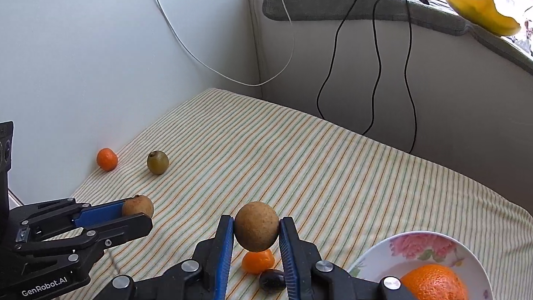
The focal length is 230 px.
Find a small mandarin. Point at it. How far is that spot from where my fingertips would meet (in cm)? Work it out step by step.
Where the fingertips would meet: pixel (255, 228), depth ≈ 12.9 cm
Small mandarin: pixel (259, 262), depth ≈ 18.5 cm
Ahead = object depth − fingertip depth = 18.5 − 12.9 = 5.6 cm
Right of the fingertips ≈ 0.4 cm
Down from the fingertips ≈ 4.7 cm
Total distance = √(ahead² + right² + down²) = √(5.6² + 0.4² + 4.7²) = 7.3 cm
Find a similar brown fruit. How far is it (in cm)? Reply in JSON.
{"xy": [256, 235], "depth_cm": 10.8}
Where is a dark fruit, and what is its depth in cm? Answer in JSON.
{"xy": [272, 281], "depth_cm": 17.0}
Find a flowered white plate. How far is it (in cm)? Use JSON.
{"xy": [418, 242], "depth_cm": 15.8}
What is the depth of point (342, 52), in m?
0.379
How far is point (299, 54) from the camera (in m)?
0.450
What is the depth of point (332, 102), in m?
0.466
